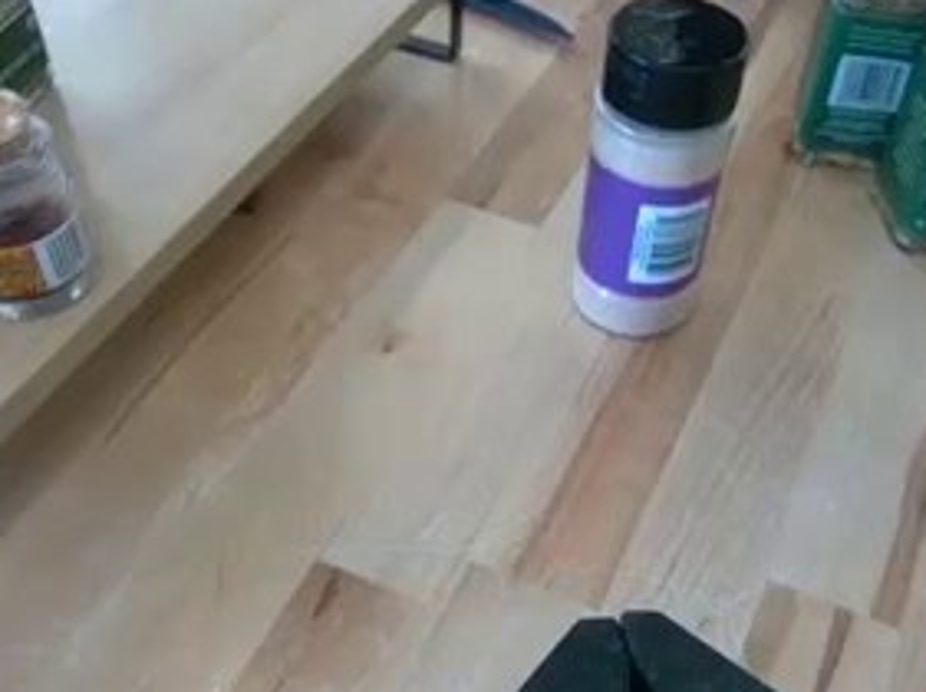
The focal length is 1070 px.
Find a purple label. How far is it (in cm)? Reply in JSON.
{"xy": [644, 222], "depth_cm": 36.3}
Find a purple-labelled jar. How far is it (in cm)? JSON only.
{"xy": [680, 41], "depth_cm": 32.8}
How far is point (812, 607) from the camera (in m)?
0.34
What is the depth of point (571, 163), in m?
0.47
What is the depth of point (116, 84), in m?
0.42
